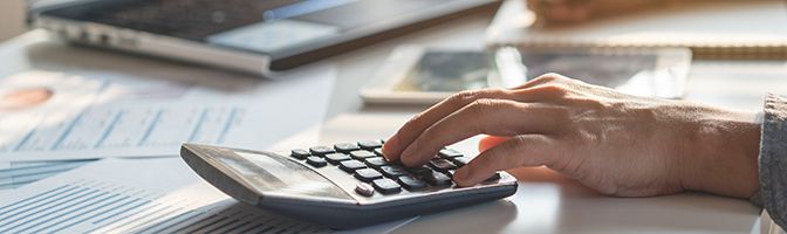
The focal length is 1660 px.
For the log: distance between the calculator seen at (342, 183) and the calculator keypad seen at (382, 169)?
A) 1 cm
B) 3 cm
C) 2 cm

B

